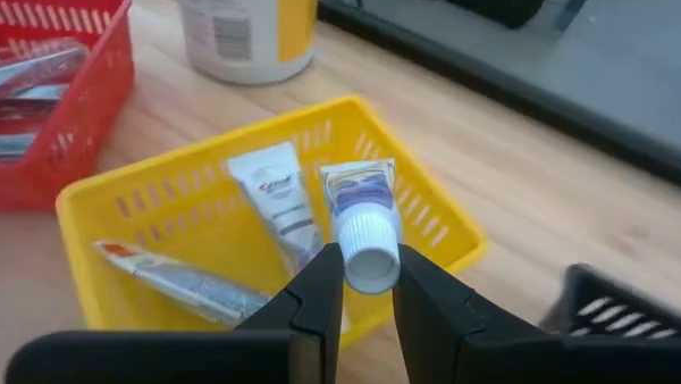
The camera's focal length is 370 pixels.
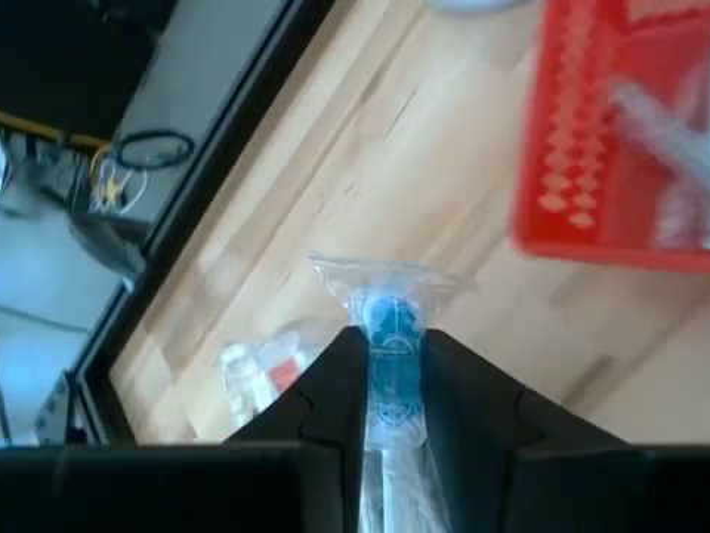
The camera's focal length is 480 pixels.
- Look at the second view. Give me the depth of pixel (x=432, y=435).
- 9.2 cm
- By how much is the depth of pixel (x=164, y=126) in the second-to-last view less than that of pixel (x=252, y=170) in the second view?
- 5.5 cm
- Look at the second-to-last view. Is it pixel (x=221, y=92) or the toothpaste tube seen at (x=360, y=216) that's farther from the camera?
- pixel (x=221, y=92)
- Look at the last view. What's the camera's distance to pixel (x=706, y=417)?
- 15.7 cm
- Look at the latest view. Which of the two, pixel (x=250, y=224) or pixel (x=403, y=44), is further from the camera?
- pixel (x=250, y=224)
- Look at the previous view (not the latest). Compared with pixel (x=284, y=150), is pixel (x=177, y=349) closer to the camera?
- yes
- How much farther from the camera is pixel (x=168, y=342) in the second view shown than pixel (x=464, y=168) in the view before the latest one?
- 6.5 cm
